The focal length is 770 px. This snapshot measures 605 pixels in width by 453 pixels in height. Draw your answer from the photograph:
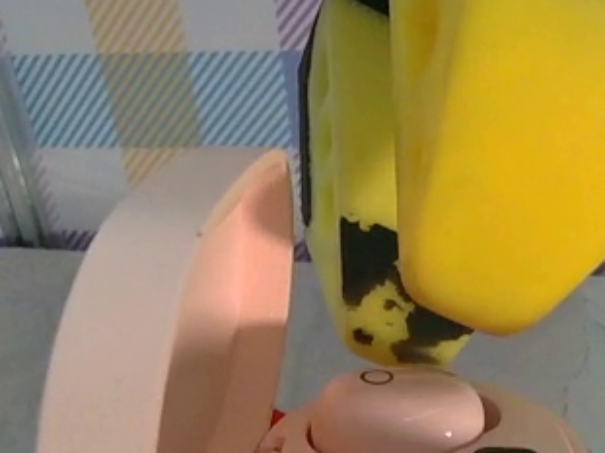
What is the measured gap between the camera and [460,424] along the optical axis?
0.084 meters

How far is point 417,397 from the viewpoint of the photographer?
8.6 centimetres

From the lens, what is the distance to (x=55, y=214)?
2.749 feet

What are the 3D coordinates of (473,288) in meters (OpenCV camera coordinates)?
(0.018, 0.006, 0.077)

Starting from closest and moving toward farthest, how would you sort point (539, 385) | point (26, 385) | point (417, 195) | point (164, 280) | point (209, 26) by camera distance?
point (164, 280) < point (417, 195) < point (539, 385) < point (26, 385) < point (209, 26)

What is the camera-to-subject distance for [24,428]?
0.494m

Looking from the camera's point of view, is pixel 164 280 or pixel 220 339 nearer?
pixel 164 280

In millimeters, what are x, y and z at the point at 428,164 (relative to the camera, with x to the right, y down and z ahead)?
(12, -6, 75)

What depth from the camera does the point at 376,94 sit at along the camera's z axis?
4.79 inches

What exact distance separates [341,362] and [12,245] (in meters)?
0.452

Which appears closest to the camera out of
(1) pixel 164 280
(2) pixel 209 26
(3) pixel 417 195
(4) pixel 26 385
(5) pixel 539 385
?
(1) pixel 164 280

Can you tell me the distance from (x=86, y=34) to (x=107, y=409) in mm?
739

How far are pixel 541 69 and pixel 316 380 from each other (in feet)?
1.476

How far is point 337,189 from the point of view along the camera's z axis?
11.5cm

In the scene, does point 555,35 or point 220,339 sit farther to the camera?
point 220,339

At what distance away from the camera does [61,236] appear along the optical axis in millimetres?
844

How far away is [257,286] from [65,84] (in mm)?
724

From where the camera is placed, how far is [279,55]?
69.9 cm

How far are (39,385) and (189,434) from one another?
0.496m

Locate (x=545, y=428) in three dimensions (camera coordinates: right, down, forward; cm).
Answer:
(2.9, 2.4, 8.6)

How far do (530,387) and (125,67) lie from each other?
1.572ft

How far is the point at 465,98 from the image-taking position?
0.232 ft

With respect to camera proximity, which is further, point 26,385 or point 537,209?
point 26,385
